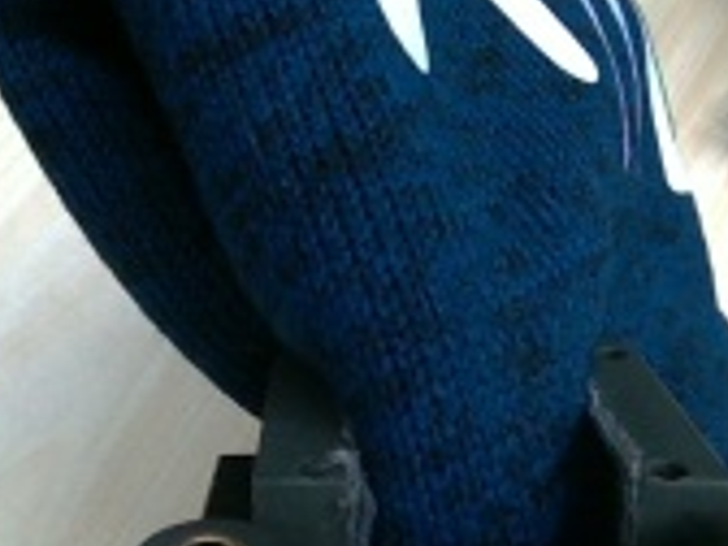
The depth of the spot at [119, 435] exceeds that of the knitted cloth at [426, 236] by 6.8 in.
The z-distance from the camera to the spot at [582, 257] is 4.0 in.
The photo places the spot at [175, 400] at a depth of 10.6 in.
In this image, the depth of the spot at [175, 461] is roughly 10.3 in.
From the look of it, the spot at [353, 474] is 3.2 in from the camera.
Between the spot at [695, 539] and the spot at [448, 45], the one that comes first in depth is the spot at [695, 539].
